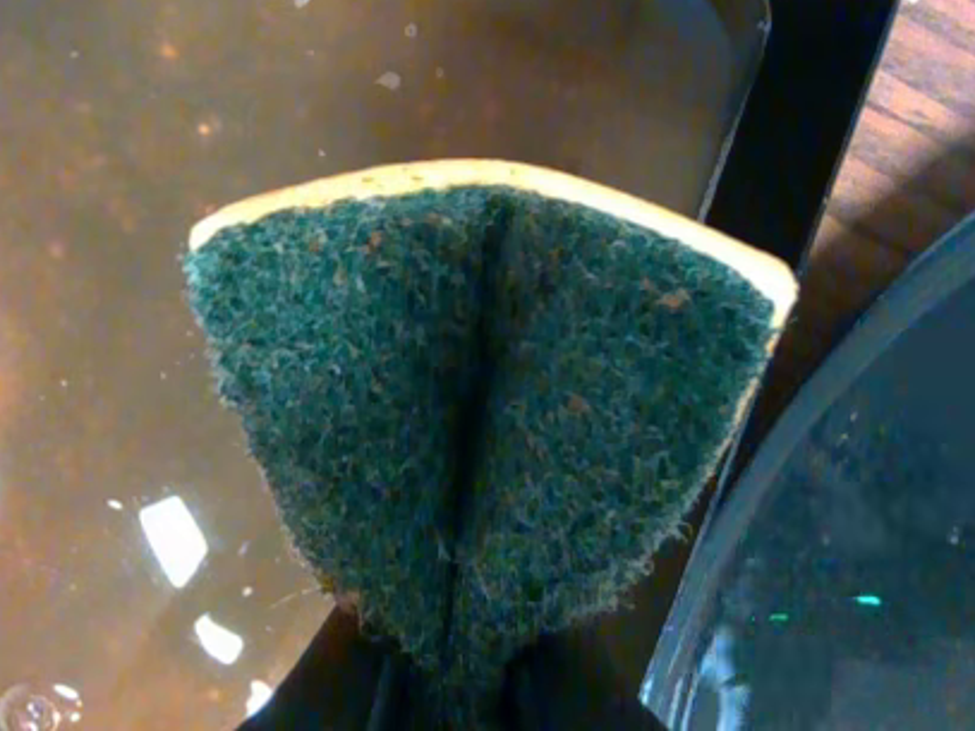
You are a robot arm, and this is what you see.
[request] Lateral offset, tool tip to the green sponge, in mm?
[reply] 4 millimetres to the right
